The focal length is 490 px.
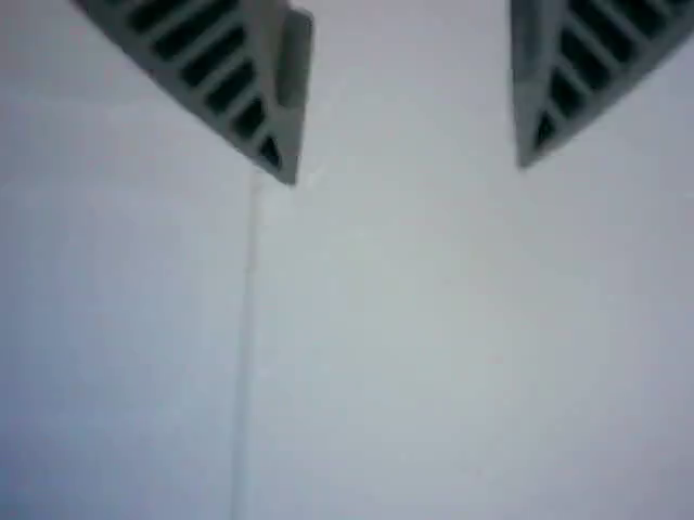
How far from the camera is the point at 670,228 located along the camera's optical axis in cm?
22.1

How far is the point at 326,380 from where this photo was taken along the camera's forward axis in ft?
0.715

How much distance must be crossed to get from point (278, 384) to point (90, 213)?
4.94 inches

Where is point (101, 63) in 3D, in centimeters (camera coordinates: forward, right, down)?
(26.2, -12.4, -10.1)

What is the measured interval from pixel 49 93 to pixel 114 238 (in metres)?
0.091

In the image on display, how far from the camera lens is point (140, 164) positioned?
0.814ft

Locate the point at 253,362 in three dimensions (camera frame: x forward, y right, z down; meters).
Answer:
(0.222, -0.037, 0.049)

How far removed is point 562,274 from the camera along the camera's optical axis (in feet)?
0.723

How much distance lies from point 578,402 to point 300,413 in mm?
118

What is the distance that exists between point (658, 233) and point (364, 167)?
135mm

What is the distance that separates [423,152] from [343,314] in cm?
8.7

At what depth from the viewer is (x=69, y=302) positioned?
23.5cm

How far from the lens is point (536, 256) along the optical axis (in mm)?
223

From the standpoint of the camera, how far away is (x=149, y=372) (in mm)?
225

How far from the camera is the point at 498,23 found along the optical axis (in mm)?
250

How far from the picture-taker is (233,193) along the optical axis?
24.1cm

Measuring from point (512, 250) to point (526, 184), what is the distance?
0.033 m

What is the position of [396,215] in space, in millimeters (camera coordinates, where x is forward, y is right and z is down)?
(233, 29, -18)
